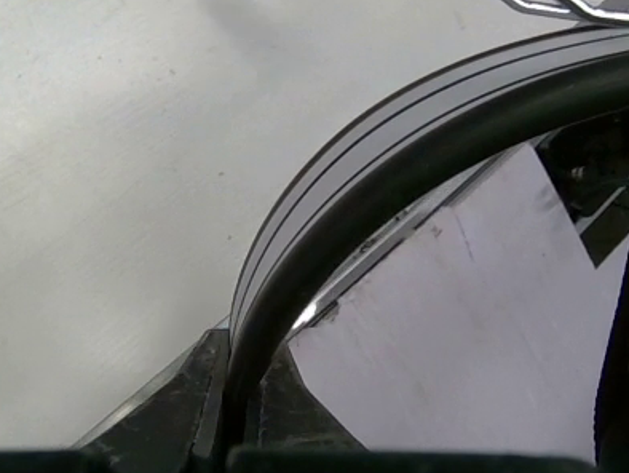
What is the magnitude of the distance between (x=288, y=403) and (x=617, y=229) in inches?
19.69

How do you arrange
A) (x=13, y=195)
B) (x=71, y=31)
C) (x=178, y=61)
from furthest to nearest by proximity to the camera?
(x=178, y=61) > (x=71, y=31) > (x=13, y=195)

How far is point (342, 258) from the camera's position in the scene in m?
0.10

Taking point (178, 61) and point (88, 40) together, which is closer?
point (88, 40)

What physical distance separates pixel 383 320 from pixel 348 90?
15.3 cm

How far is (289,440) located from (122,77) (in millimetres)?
316

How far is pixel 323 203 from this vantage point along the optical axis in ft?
0.34

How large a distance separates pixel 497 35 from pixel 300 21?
0.16 metres

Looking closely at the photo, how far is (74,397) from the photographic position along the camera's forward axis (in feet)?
1.07

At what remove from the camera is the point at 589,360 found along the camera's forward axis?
0.50m

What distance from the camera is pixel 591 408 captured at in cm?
49.7

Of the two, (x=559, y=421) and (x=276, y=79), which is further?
(x=559, y=421)

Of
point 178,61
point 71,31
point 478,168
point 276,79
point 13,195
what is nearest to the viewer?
point 13,195

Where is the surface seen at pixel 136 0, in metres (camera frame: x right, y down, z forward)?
(-0.103, -0.136, 0.363)

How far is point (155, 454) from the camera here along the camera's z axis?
2.96 inches

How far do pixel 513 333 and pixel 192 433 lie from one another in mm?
417

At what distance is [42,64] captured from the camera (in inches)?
13.23

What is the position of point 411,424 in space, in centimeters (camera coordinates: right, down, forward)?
(6.5, 12.7, 42.0)

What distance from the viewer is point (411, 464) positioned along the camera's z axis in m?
0.03

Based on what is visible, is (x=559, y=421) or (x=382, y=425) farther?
(x=559, y=421)

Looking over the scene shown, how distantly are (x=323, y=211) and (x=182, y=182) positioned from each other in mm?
281

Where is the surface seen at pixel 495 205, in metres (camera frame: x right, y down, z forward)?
(0.131, -0.022, 0.468)

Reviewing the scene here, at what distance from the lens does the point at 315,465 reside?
34 mm
